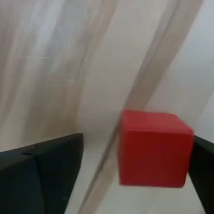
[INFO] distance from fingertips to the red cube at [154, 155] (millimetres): 20
